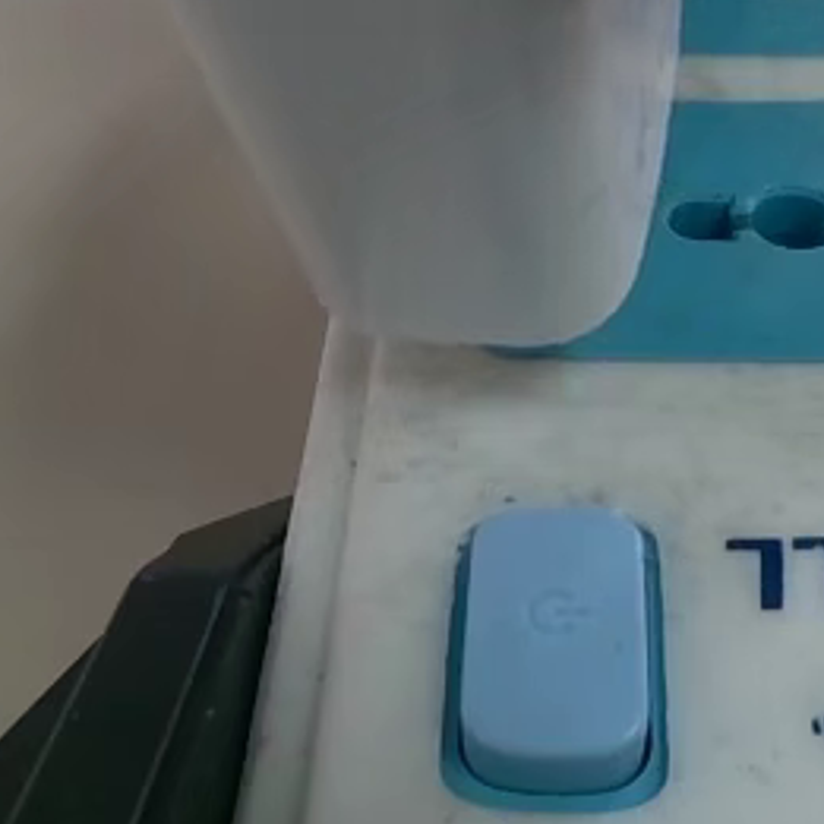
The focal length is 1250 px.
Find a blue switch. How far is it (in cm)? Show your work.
Location: (554, 683)
Edges: (552, 509), (552, 809)
Size in the image = 809 - 509 = 300 px
Physical size: about 1.9 cm
Depth = focal length * physical size / size in the image = 1250 * 1.9 / 300 = 7.9 cm
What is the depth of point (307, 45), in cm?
6.1
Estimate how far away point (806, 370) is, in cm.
9.3
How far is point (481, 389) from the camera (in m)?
0.093
